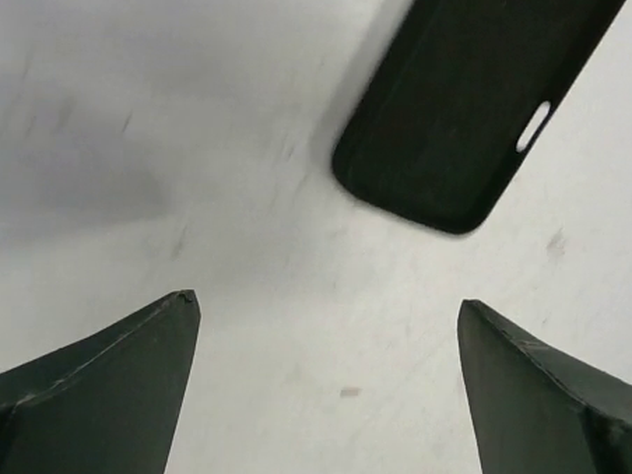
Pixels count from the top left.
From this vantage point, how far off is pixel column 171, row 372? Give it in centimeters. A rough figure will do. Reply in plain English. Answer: The camera sees pixel column 171, row 372 at a depth of 13cm.
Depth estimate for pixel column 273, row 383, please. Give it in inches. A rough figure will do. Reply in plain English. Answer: The distance from the camera to pixel column 273, row 383 is 9in.
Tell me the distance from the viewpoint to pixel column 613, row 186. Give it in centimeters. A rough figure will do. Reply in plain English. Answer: The distance from the camera to pixel column 613, row 186 is 27cm.
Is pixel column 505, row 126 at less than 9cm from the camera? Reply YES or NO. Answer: NO
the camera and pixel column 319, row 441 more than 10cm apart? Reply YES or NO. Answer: YES
